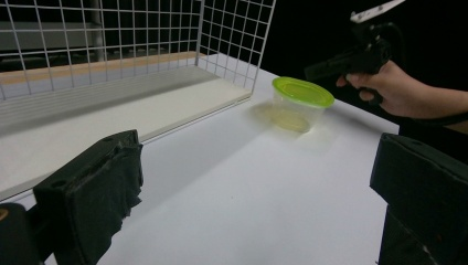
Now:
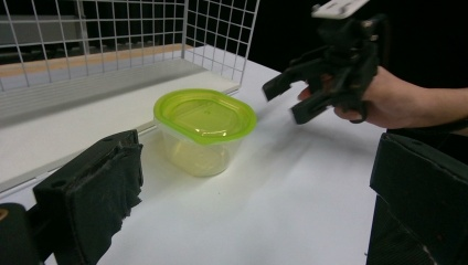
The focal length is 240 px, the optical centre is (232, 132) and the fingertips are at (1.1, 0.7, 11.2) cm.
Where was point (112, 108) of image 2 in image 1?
[129, 113]
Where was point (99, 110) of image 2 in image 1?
[118, 115]
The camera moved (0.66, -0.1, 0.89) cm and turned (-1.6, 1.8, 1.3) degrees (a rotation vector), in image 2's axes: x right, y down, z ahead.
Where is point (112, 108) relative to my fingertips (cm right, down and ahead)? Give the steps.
In image 1: (129, 113)
Lens distortion: small
Without the rotation = (129, 113) rotated by (1.6, -1.8, -1.3) degrees = (119, 108)
Parallax in x = 119 - 112 = 7 px, too small to triangulate
Depth ≈ 30.4 cm
Right of the camera ≈ -15.4 cm
Down from the camera ≈ -3.0 cm
From the fingertips = (right, down, depth) - fingertips = (-15.4, -3.0, 30.4) - (1.1, 0.7, 11.2) = (-16.5, -3.7, 19.2) cm
Between the fingers? no
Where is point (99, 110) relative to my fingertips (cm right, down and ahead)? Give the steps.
In image 1: (118, 115)
Lens distortion: small
Without the rotation = (118, 115) rotated by (1.6, -1.8, -1.3) degrees = (108, 111)
Parallax in x = 108 - 99 = 9 px, too small to triangulate
Depth ≈ 29.5 cm
Right of the camera ≈ -16.5 cm
Down from the camera ≈ -2.6 cm
From the fingertips = (right, down, depth) - fingertips = (-16.5, -2.6, 29.5) - (1.1, 0.7, 11.2) = (-17.6, -3.3, 18.3) cm
Between the fingers? no
